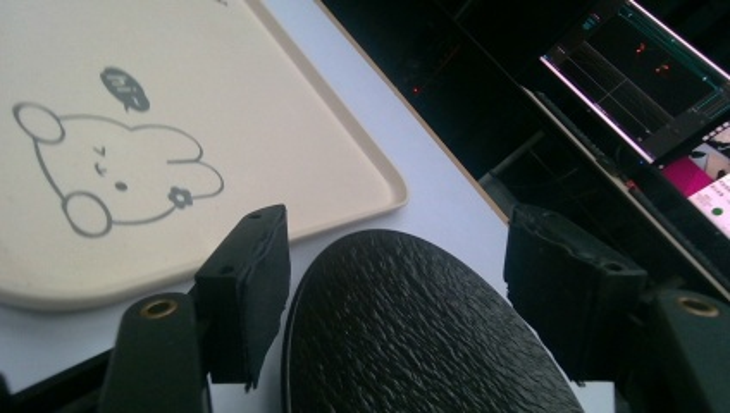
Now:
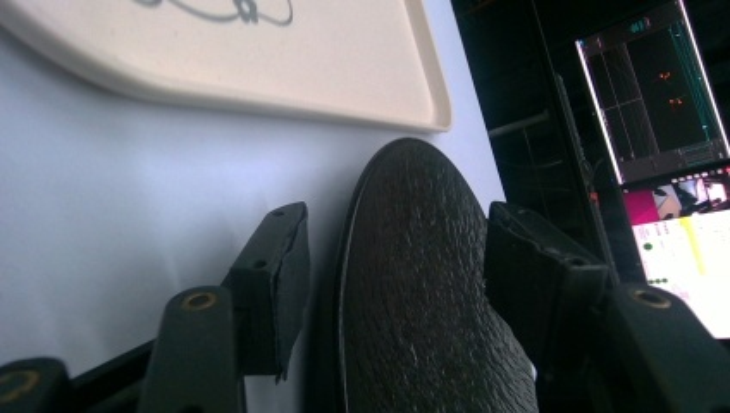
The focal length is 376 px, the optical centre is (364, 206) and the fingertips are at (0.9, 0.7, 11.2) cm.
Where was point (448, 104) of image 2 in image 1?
[402, 181]
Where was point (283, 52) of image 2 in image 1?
[220, 215]
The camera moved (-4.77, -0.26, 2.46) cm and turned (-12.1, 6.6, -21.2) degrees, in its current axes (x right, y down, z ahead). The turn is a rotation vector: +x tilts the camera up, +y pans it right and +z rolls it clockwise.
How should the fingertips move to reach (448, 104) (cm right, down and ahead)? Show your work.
Match in image 1: (402, 181)
Lens distortion: small
Corrected for the turn = (402, 181) rotated by (12.1, -6.6, 21.2) degrees = (381, 109)
Disparity in x = 381 - 448 = -67 px
Pixels from centre = 381 - 364 = 17 px
Depth = (focal length × move right - pixels from centre × move ahead) / disparity = (376 × (-4.77) - 17 × 2.46) / (-67) = (-1793.52 - 41.82) / (-67) = -1835.34 / (-67) = 27.4 cm
Right of the camera = (x - centre x) × depth / focal length = (448 - 364) × 27.4 / 376 = 6.1 cm
Down from the camera = (y - centre y) × depth / focal length = (104 - 206) × 27.4 / 376 = -7.4 cm
From the fingertips = (right, down, depth) - fingertips = (6.1, -7.4, 27.4) - (0.9, 0.7, 11.2) = (5.2, -8.1, 16.2) cm
If I closed now, would that point be between the fingertips? no
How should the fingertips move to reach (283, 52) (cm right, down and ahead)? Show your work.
Match in image 1: (220, 215)
Lens distortion: small
Corrected for the turn = (220, 215) rotated by (12.1, -6.6, 21.2) degrees = (185, 68)
Disparity in x = 185 - 283 = -98 px
Pixels from centre = 185 - 364 = -179 px
Depth = (focal length × move right - pixels from centre × move ahead) / disparity = (376 × (-4.77) - (-179) × 2.46) / (-98) = (-1793.52 - (-440.34)) / (-98) = -1353.18 / (-98) = 13.8 cm
Right of the camera = (x - centre x) × depth / focal length = (283 - 364) × 13.8 / 376 = -3.0 cm
Down from the camera = (y - centre y) × depth / focal length = (52 - 206) × 13.8 / 376 = -5.7 cm
From the fingertips = (right, down, depth) - fingertips = (-3.0, -5.7, 13.8) - (0.9, 0.7, 11.2) = (-3.9, -6.4, 2.6) cm
If I closed now, would that point be between the fingertips? no
